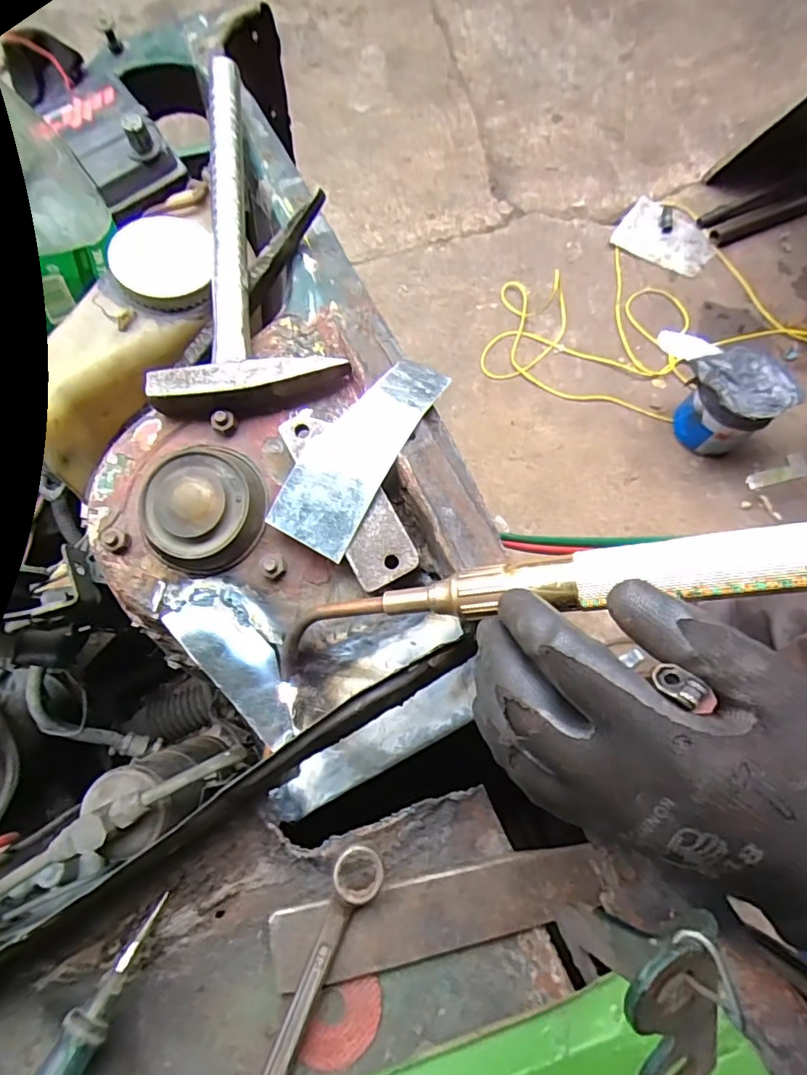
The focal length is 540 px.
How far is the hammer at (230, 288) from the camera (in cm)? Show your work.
Edges: (210, 62), (331, 388)
Physical span parallel to the image plane ~ 23.3 cm
Span in the image = sqrt((331 - 210)**2 + (388 - 62)**2) = 348 px
Depth = focal length * physical span / span in the image = 540 * 23.3 / 348 = 36.2 cm
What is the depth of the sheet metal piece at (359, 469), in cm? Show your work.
Edges: (414, 362), (302, 545)
Physical span parallel to the image plane ~ 13.0 cm
Span in the image = sqrt((414 - 302)**2 + (545 - 362)**2) = 215 px
Depth = focal length * physical span / span in the image = 540 * 13.0 / 215 = 32.7 cm
